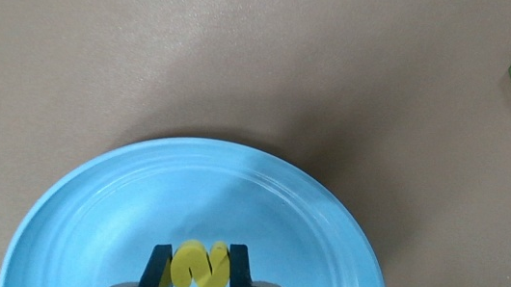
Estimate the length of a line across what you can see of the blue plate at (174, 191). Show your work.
Actual size: about 17.0 cm
Edges: (18, 229), (365, 236)
Apparent size = sqrt((365 - 18)^2 + (236 - 229)^2) = 347 px
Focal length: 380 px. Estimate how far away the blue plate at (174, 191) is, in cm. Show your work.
Depth = focal length * actual size / apparent size = 380 * 17.0 / 347 = 18.6 cm
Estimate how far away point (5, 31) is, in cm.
19.0
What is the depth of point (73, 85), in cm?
19.4
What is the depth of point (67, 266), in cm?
20.2
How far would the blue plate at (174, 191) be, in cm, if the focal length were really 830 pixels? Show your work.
Depth = focal length * actual size / apparent size = 830 * 17.0 / 347 = 40.7 cm
